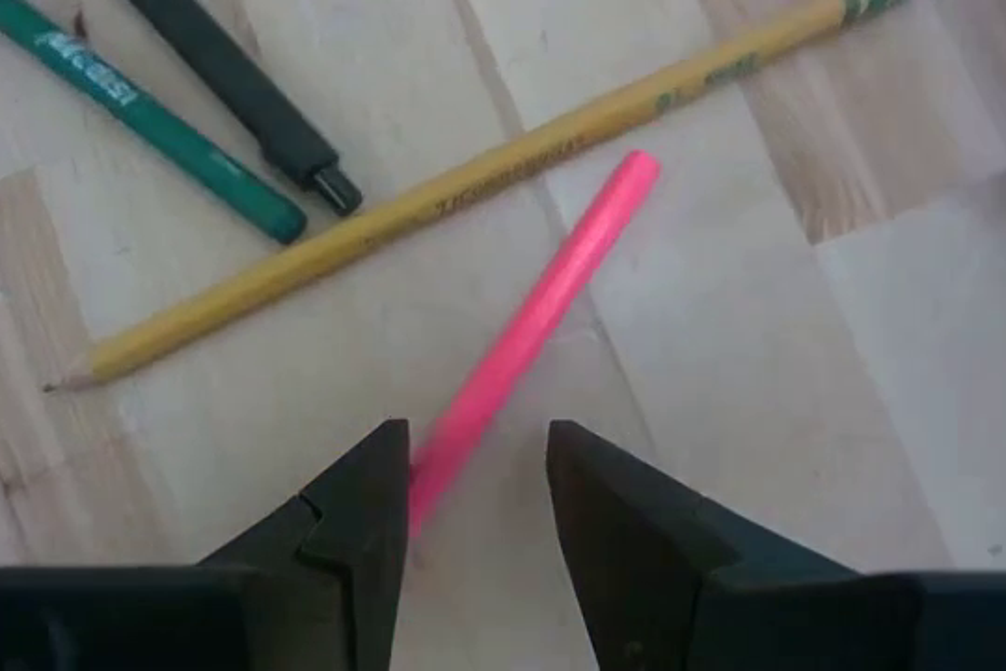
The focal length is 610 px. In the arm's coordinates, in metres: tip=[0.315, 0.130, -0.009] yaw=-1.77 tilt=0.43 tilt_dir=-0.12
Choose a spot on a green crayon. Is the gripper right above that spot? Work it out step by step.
Green crayon: pixel (133, 114)
Spot straight below the gripper: (480, 441)
Offset right in the picture ≈ -0.067 m
Offset up in the picture ≈ 0.063 m
Picture right, in the arm's axes = (cos(yaw), sin(yaw)) = (cos(-1.77), sin(-1.77)) = (-0.198, -0.980)
Picture up, in the arm's axes = (-sin(yaw), cos(yaw)) = (0.980, -0.198)
Move = offset right · picture right + offset up · picture up = -0.067 · (-0.198, -0.980) + 0.063 · (0.980, -0.198) = (0.075, 0.053) m
Target = tip + move = (0.315, 0.130) + (0.075, 0.053) = (0.390, 0.183) m
Length of the move = √(0.075² + 0.053²) = 0.092 m
Lined up (within 0.02 m)? 0.092 ≥ 0.02, so no
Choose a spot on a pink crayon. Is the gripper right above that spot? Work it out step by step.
Pink crayon: pixel (543, 336)
Spot straight below the gripper: (480, 441)
Offset right in the picture ≈ 0.012 m
Offset up in the picture ≈ 0.020 m
Picture right, in the arm's axes = (cos(yaw), sin(yaw)) = (cos(-1.77), sin(-1.77)) = (-0.198, -0.980)
Picture up, in the arm's axes = (-sin(yaw), cos(yaw)) = (0.980, -0.198)
Move = offset right · picture right + offset up · picture up = 0.012 · (-0.198, -0.980) + 0.020 · (0.980, -0.198) = (0.017, -0.016) m
Target = tip + move = (0.315, 0.130) + (0.017, -0.016) = (0.332, 0.114) m
Length of the move = √(0.017² + (-0.016)²) = 0.023 m
Lined up (within 0.02 m)? 0.023 ≥ 0.02, so no
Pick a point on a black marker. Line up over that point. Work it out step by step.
Black marker: pixel (243, 103)
Spot straight below the gripper: (480, 441)
Offset right in the picture ≈ -0.046 m
Offset up in the picture ≈ 0.064 m
Picture right, in the arm's axes = (cos(yaw), sin(yaw)) = (cos(-1.77), sin(-1.77)) = (-0.198, -0.980)
Picture up, in the arm's axes = (-sin(yaw), cos(yaw)) = (0.980, -0.198)
Move = offset right · picture right + offset up · picture up = -0.046 · (-0.198, -0.980) + 0.064 · (0.980, -0.198) = (0.072, 0.032) m
Target = tip + move = (0.315, 0.130) + (0.072, 0.032) = (0.387, 0.162) m
Length of the move = √(0.072² + 0.032²) = 0.079 m
Lined up to begin with (within 0.02 m)? 0.079 ≥ 0.02, so no
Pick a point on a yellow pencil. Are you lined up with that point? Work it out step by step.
Yellow pencil: pixel (440, 196)
Spot straight below the gripper: (480, 441)
Offset right in the picture ≈ -0.007 m
Offset up in the picture ≈ 0.046 m
Picture right, in the arm's axes = (cos(yaw), sin(yaw)) = (cos(-1.77), sin(-1.77)) = (-0.198, -0.980)
Picture up, in the arm's axes = (-sin(yaw), cos(yaw)) = (0.980, -0.198)
Move = offset right · picture right + offset up · picture up = -0.007 · (-0.198, -0.980) + 0.046 · (0.980, -0.198) = (0.046, -0.002) m
Target = tip + move = (0.315, 0.130) + (0.046, -0.002) = (0.361, 0.128) m
Length of the move = √(0.046² + (-0.002)²) = 0.046 m
Lined up (within 0.02 m)? 0.046 ≥ 0.02, so no
